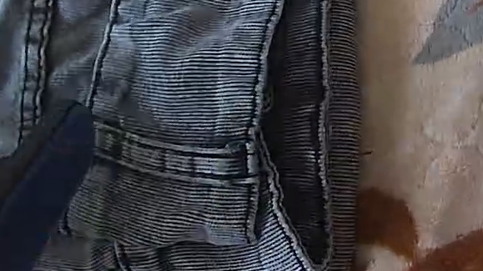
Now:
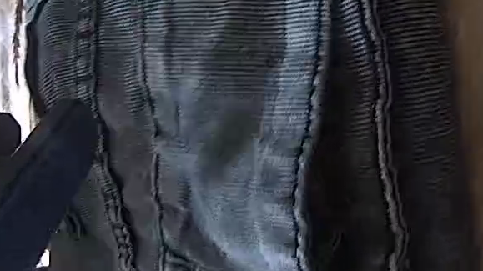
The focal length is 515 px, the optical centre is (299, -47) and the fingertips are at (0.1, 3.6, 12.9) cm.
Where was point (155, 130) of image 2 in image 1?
[114, 19]
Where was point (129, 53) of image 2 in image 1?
out of view
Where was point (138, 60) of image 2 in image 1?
out of view
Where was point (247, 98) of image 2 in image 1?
out of view
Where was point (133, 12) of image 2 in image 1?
out of view
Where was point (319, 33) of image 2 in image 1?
out of view
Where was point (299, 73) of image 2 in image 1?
out of view
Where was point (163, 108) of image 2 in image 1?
[131, 1]
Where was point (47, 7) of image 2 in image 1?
out of view
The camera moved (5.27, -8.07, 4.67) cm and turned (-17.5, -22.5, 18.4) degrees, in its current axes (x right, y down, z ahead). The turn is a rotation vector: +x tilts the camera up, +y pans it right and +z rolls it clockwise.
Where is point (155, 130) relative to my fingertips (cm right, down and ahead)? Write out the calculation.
Same point in image 1: (114, 19)
Lens distortion: large, but it mostly cancels out here
With the camera's turn undone = (114, 19) rotated by (17.5, 22.5, -18.4) degrees = (325, -118)
Disparity in y = -118 - 130 = -248 px
Pixels from centre = -118 - (-47) = -71 px
Depth = (focal length × move down - pixels from centre × move ahead) / disparity = (515 × (-8.07) - (-71) × 4.67) / (-248) = (-4156.05 - (-331.57)) / (-248) = -3824.48 / (-248) = 15.4 cm
Right of the camera ≈ -4.6 cm
Down from the camera ≈ 5.7 cm
From the fingertips = (right, down, depth) - fingertips = (-4.6, 5.7, 15.4) - (0.1, 3.6, 12.9) = (-4.7, 2.1, 2.5) cm
Would closing now pinch that exact spot? no
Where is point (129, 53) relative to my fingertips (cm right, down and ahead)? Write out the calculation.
Same point in image 1: out of view, so can't triangulate
Depth by eye ≈ 15.8 cm
Right of the camera ≈ -5.5 cm
Down from the camera ≈ 3.3 cm
From the fingertips = (right, down, depth) - fingertips = (-5.5, 3.3, 15.8) - (0.1, 3.6, 12.9) = (-5.6, -0.3, 2.9) cm
Would closing now pinch that exact spot? no
